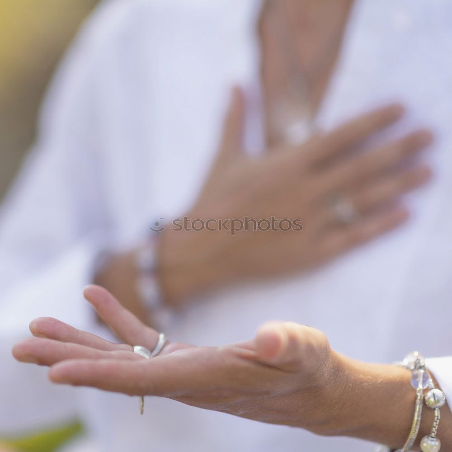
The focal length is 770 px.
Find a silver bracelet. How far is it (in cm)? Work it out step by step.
Position in the image: (148, 276)
Edges: (145, 242), (152, 311)
Apparent size = √((152 - 145)² + (311 - 242)²) = 69 px
Actual size ≈ 5.2 cm
Distance = focal length · actual size / apparent size = 770 · 5.2 / 69 = 58.0 cm
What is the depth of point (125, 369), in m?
0.31
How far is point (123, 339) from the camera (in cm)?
37.1
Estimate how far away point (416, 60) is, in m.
0.51
